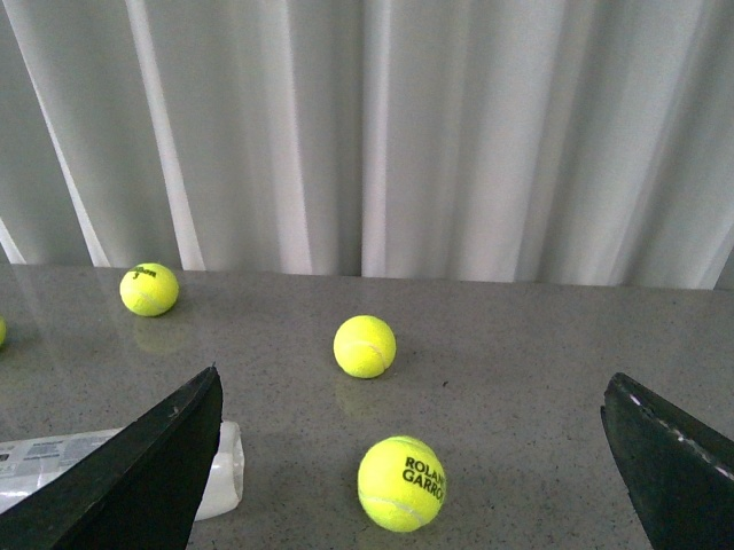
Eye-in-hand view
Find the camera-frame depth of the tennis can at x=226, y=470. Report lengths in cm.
32.2
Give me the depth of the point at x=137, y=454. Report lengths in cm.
7.1
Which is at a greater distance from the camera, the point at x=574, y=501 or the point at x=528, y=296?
point at x=528, y=296
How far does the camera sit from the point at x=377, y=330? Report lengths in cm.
48.8
